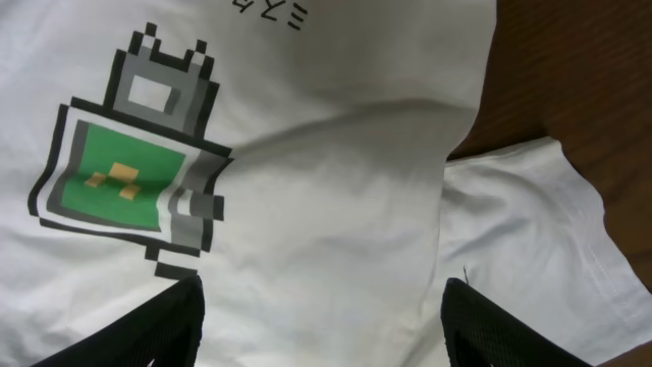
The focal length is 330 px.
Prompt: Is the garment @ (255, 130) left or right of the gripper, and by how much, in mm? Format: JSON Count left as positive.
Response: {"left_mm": 39}

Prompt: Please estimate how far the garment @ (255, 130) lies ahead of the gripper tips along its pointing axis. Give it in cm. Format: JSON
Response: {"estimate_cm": 11.1}

